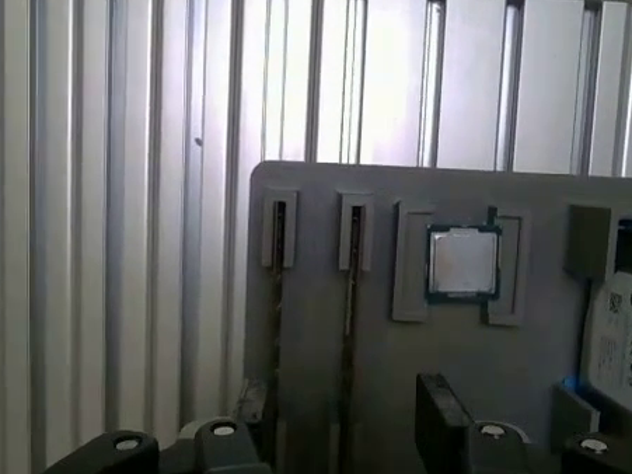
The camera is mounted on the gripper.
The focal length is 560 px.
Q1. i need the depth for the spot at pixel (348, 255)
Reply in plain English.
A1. From the viewpoint of this photo, the spot at pixel (348, 255) is 0.256 meters away.

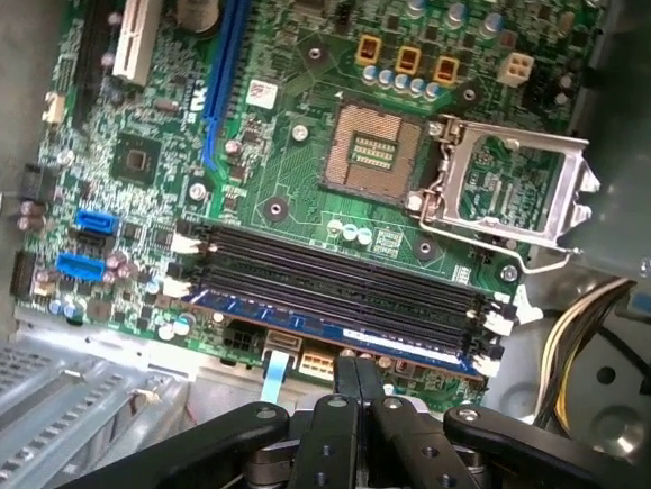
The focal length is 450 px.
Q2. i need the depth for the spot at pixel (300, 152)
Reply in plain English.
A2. From the viewpoint of this photo, the spot at pixel (300, 152) is 0.214 meters away.

